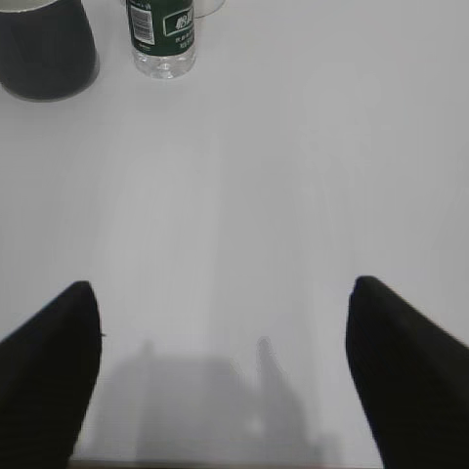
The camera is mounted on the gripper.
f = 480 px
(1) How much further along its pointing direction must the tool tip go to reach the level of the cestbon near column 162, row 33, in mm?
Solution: The cestbon near column 162, row 33: 321 millimeters.
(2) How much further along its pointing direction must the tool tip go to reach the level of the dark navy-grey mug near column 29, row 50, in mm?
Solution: The dark navy-grey mug near column 29, row 50: 284 millimeters.
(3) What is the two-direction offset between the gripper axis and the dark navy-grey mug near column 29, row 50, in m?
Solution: Shift 0.142 meters left and 0.037 meters up.
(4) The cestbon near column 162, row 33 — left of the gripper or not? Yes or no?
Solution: yes
